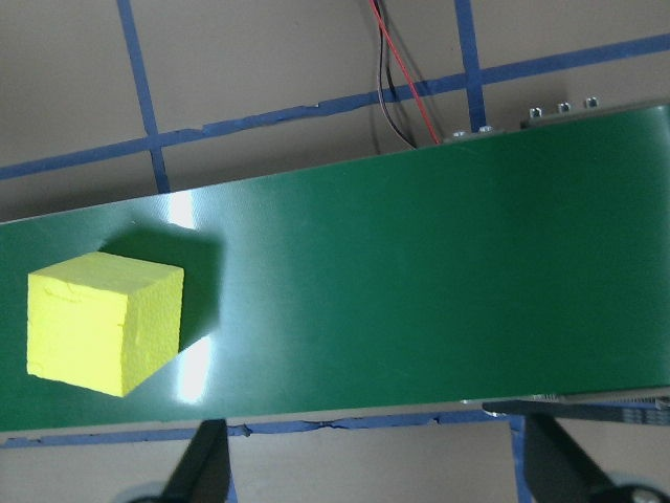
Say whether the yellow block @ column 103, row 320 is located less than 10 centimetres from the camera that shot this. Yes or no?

no

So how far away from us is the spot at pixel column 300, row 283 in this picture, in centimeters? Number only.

29.5

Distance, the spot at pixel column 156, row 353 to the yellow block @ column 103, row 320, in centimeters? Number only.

4.5

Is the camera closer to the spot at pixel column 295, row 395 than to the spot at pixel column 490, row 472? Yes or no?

yes

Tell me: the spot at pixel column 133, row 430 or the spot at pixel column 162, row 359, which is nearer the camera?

spot at pixel column 162, row 359

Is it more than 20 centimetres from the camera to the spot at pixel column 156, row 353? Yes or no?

yes

